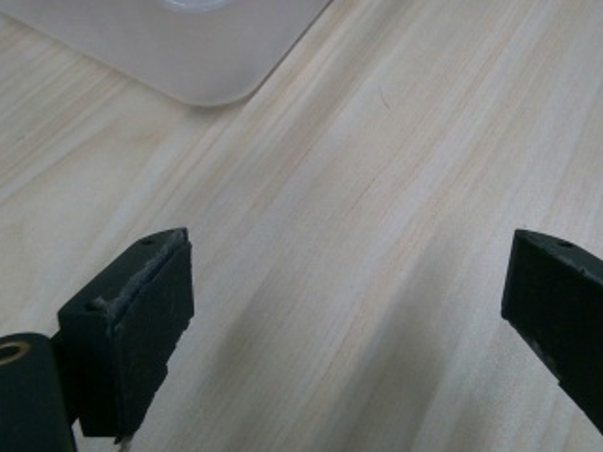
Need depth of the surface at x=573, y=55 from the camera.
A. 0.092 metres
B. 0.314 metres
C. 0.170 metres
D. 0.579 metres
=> C
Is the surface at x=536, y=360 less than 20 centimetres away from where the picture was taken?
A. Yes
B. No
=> A
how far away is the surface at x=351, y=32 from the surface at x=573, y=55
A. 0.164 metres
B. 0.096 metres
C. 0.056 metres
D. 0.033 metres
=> B
